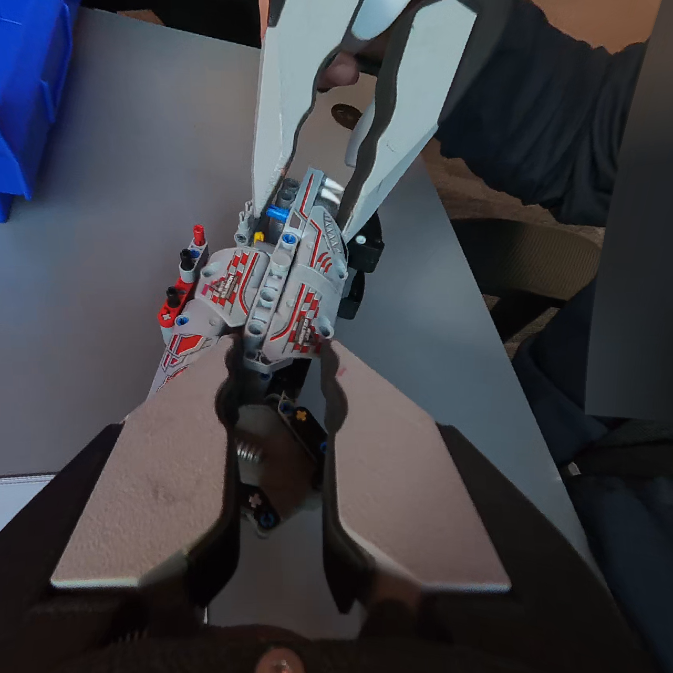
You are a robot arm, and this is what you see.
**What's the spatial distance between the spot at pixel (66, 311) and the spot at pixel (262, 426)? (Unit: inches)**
5.4 inches

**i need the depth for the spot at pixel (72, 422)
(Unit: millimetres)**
177 millimetres

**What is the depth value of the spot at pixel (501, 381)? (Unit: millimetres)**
300 millimetres

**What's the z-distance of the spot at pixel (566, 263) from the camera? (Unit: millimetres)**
468 millimetres

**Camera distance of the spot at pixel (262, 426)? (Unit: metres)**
0.142 metres

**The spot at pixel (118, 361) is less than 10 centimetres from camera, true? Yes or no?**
No

